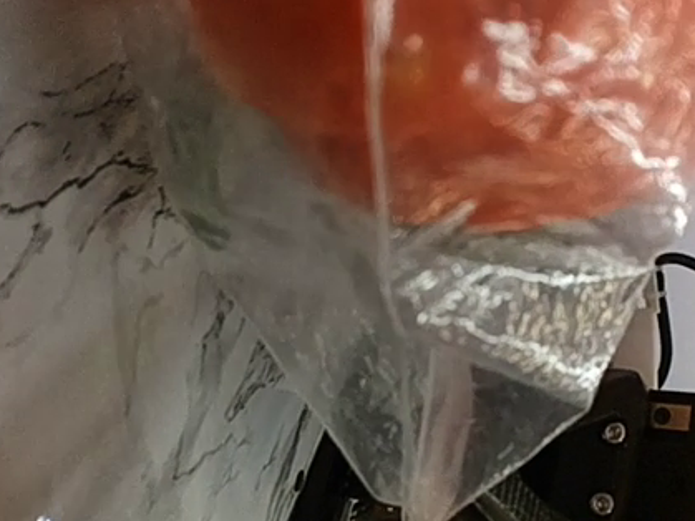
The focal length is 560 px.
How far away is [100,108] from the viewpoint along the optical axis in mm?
72

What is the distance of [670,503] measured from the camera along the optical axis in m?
0.140

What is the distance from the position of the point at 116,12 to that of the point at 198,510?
0.121 m

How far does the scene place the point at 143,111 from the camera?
0.081 metres

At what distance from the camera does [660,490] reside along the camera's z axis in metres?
0.144

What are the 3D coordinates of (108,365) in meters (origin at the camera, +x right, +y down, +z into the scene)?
(-0.040, 0.017, 0.087)

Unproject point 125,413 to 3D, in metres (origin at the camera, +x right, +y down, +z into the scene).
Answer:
(-0.041, 0.027, 0.094)

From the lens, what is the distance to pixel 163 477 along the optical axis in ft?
0.370

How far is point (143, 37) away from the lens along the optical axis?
69 mm

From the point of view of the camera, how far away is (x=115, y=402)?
0.090m

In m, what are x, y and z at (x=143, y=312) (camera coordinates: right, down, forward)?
(-0.037, 0.009, 0.096)

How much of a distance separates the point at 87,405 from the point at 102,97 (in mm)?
47

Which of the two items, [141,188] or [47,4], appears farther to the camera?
[141,188]

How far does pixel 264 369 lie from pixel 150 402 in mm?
78

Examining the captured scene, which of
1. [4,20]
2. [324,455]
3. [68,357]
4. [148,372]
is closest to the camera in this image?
[4,20]

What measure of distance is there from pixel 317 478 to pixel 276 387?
122mm

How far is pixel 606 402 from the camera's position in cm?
14.1

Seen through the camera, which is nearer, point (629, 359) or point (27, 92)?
point (27, 92)

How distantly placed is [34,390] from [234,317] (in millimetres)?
77

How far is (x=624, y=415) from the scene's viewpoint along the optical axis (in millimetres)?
142

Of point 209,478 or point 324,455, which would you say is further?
point 324,455

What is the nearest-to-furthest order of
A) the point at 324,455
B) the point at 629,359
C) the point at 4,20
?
the point at 4,20 → the point at 629,359 → the point at 324,455

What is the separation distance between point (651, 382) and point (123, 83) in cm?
18.8
